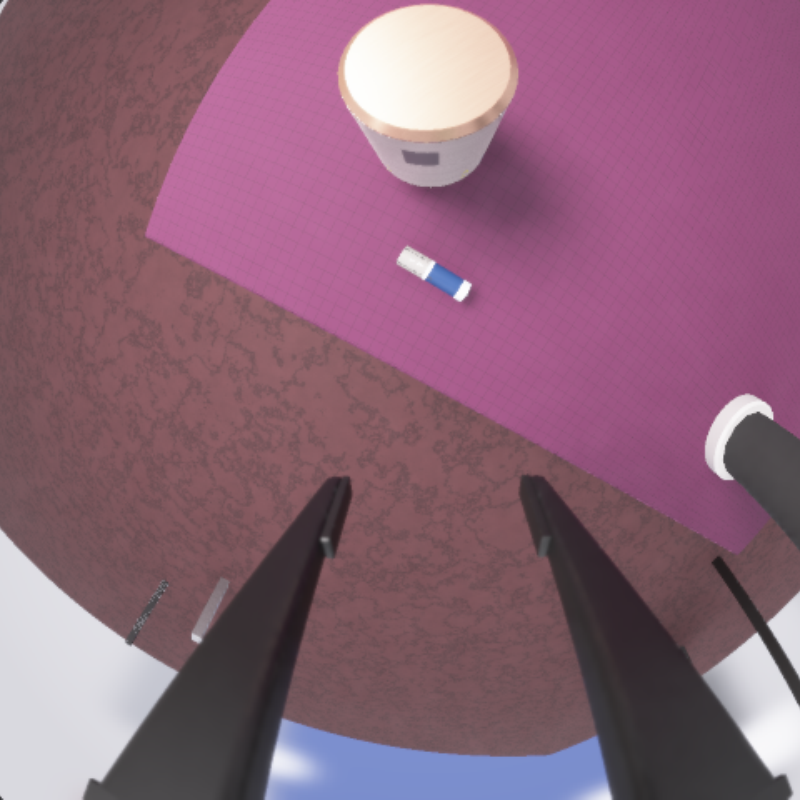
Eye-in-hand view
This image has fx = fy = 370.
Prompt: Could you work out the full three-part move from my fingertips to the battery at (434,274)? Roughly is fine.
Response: 0 cm to the left, 5 cm up, 15 cm forward

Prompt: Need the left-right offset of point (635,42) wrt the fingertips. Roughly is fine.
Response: 16 cm to the right

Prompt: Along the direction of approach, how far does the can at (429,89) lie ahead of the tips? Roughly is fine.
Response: 5 cm

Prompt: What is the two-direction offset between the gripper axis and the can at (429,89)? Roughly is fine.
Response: 0 cm to the left, 14 cm up

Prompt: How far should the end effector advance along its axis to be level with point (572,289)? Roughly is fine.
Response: 16 cm

